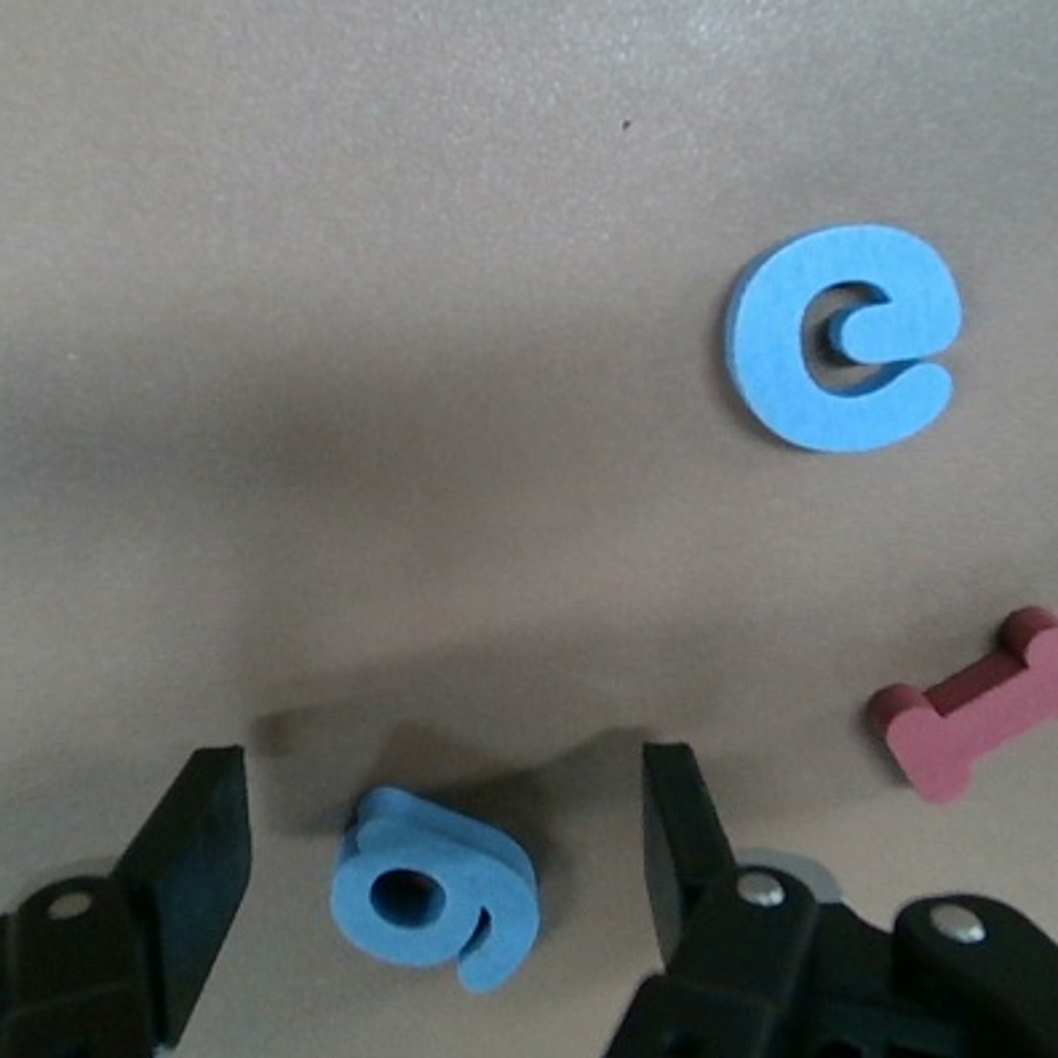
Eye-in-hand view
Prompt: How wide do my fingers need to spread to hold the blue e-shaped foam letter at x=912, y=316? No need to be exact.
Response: 3 centimeters

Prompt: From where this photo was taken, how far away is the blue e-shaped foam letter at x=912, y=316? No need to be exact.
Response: 14 centimeters

